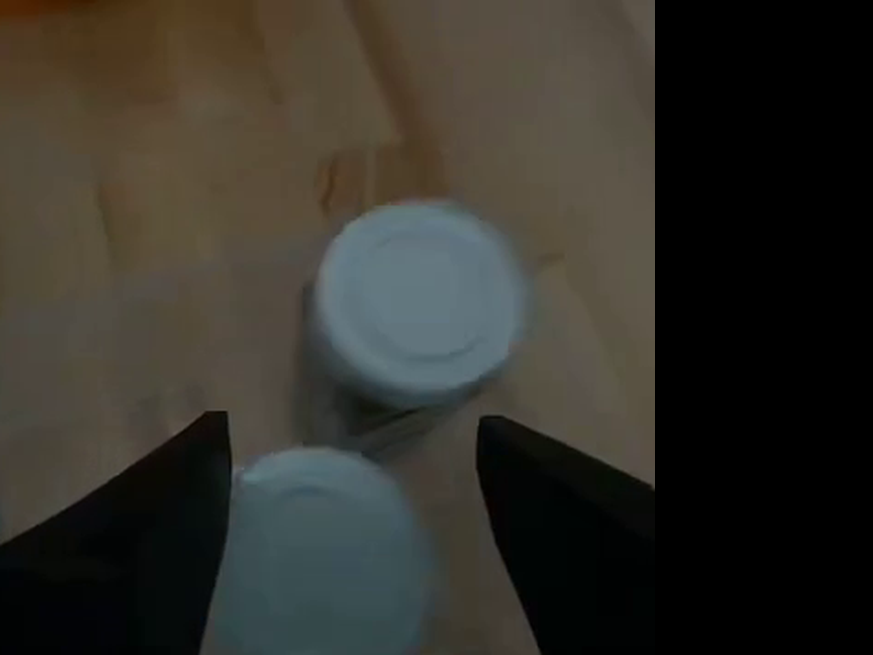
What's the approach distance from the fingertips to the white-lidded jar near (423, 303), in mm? 25 mm
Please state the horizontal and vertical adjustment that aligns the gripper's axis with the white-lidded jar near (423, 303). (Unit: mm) Right 14 mm, then up 17 mm
